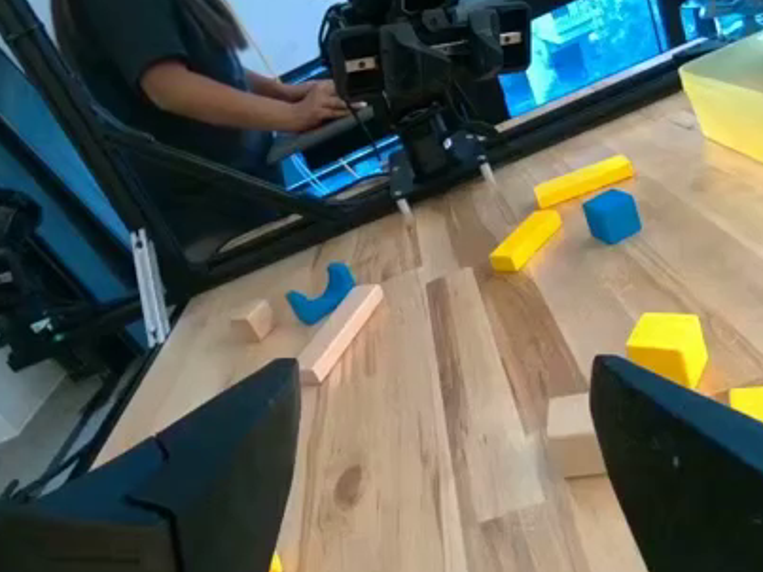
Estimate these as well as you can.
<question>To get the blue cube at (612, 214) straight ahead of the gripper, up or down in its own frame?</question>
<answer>For pointing at the blue cube at (612, 214), the required vertical shift in the gripper's own frame is down.</answer>
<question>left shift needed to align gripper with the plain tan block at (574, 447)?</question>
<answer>no</answer>
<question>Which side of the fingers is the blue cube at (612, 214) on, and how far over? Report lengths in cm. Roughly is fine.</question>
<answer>16 cm to the right, more or less.</answer>
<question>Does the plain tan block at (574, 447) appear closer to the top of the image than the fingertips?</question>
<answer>No.</answer>
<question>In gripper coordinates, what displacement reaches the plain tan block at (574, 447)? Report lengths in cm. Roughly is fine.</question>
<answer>Move the gripper 8 cm to the right, 13 cm down and 15 cm forward.</answer>
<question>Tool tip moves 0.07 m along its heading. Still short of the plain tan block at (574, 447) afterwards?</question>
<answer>yes</answer>
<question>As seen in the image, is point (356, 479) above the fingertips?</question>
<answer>No.</answer>
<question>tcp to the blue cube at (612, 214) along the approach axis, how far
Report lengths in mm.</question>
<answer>366 mm along the approach axis.</answer>
